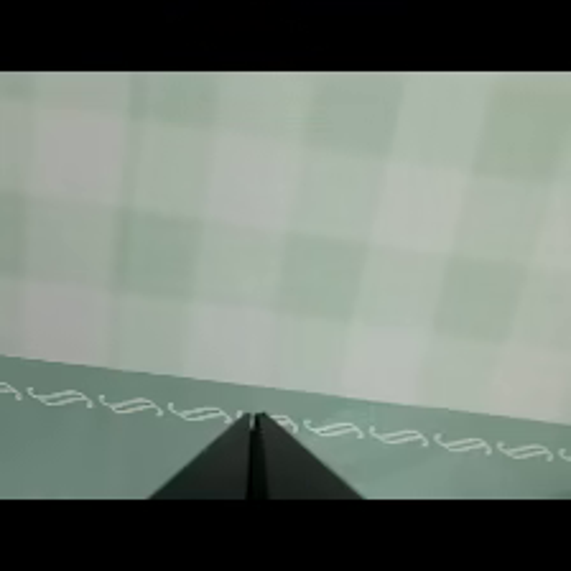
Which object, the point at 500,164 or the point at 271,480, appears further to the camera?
the point at 500,164

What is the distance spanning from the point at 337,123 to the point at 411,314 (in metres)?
0.104

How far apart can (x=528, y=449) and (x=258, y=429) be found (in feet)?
0.726

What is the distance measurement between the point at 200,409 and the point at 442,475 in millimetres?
144

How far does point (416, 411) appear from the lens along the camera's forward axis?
0.322m

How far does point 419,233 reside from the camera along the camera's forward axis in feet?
0.958

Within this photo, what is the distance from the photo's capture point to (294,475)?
0.143m

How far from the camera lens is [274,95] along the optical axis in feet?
0.881

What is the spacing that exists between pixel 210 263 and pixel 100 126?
8.2 cm

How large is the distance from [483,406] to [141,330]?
19.1cm

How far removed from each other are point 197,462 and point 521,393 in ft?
0.776

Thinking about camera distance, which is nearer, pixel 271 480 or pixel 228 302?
pixel 271 480

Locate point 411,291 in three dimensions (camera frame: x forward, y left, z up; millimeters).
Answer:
(301, -84, 13)

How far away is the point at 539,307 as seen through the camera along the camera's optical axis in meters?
0.307

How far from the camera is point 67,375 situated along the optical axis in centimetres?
30.7

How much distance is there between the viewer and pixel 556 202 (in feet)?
0.951

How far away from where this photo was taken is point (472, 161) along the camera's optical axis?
0.928 ft

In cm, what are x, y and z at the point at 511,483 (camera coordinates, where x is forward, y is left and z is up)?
(33.7, -15.1, -9.6)

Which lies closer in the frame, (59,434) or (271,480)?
(271,480)

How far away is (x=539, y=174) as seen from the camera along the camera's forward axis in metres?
0.285

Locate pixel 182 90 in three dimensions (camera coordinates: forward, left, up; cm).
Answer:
(26.6, 3.0, 10.3)
